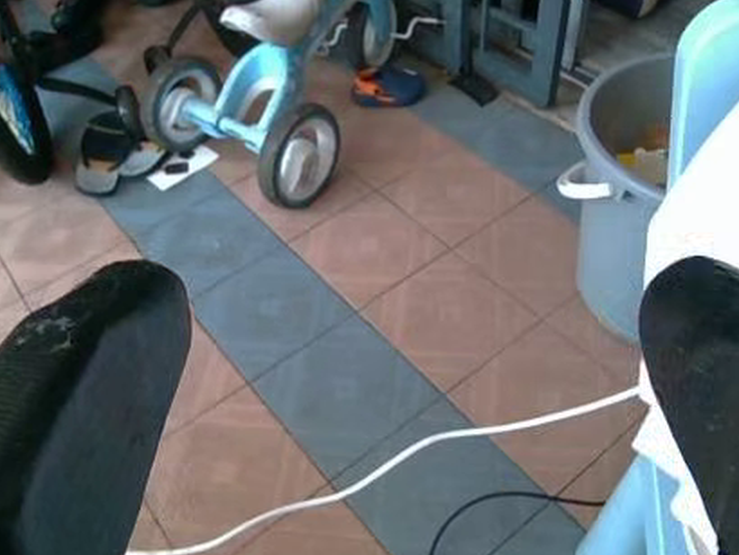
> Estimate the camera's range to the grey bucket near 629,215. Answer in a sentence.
By my estimate, the grey bucket near 629,215 is 83.4 cm from the camera.
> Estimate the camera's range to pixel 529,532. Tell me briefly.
By my estimate, pixel 529,532 is 84.5 cm from the camera.
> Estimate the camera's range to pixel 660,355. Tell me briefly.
By my estimate, pixel 660,355 is 9.7 cm from the camera.
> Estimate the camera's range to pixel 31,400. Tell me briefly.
By my estimate, pixel 31,400 is 6.4 cm from the camera.
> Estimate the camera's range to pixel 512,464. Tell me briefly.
By my estimate, pixel 512,464 is 90.0 cm from the camera.
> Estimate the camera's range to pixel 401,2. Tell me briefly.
By my estimate, pixel 401,2 is 140.9 cm from the camera.
